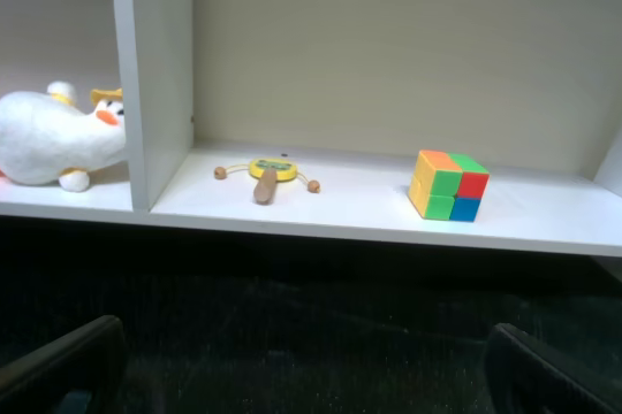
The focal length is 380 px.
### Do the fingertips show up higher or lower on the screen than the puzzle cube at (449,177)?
Lower.

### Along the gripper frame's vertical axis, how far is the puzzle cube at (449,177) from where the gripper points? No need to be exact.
Down: 5 centimetres.

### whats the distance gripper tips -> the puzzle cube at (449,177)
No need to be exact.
Approximately 26 centimetres.

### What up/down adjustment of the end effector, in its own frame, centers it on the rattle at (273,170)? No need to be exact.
Down: 7 centimetres.

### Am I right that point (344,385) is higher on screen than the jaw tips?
No.

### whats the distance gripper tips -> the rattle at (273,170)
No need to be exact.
Approximately 29 centimetres.

